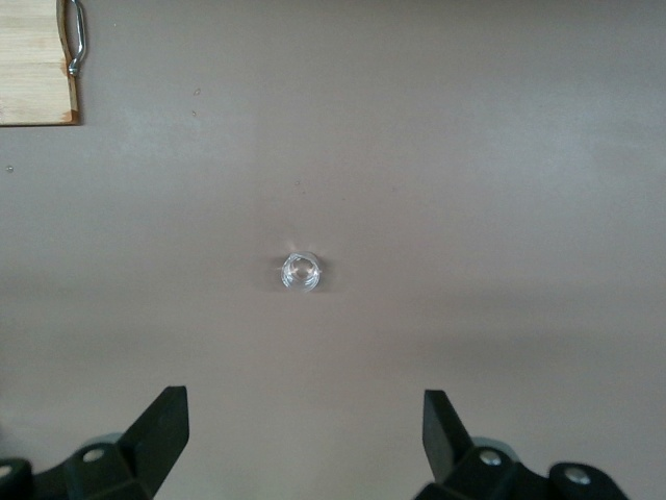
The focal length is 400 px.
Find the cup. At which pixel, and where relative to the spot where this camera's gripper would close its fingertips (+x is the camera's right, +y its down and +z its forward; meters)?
(300, 271), offset (-0.039, -0.032, 0.407)

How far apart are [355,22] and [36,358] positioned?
0.657 metres

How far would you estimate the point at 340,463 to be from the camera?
2.016 ft

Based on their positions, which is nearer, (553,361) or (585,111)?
(585,111)

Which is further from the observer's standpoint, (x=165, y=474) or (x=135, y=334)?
(x=135, y=334)

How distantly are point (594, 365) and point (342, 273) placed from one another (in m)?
0.398

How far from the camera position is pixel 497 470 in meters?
0.102

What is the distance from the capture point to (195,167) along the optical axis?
54.9 centimetres

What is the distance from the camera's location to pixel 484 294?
575 millimetres

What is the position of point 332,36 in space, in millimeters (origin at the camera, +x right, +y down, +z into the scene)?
(-4, -281, 524)

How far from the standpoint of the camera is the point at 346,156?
54.7 cm

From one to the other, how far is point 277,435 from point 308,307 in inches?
8.15

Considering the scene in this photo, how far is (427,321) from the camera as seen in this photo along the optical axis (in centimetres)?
58.1

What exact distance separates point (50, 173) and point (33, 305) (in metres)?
0.193

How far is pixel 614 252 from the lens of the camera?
0.566 meters

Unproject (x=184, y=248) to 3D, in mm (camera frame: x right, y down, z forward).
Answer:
(-212, -5, 566)

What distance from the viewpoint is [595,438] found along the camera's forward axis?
60.8cm
